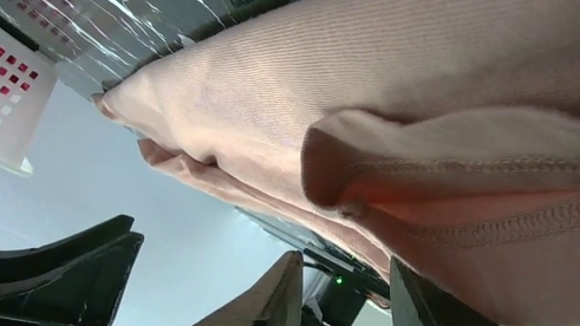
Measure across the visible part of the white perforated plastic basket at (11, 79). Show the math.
Physical size ≈ 12.2 cm
Opposite edges: (12, 37), (12, 170)
Size in the image = 170 - 37 = 133 px
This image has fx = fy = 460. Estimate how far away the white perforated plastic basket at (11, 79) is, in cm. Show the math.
Distance from the camera = focal length · physical size / size in the image = 460 · 12.2 / 133 = 42.2 cm
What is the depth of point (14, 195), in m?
0.638
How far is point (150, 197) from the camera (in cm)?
76.6
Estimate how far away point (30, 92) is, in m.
0.432
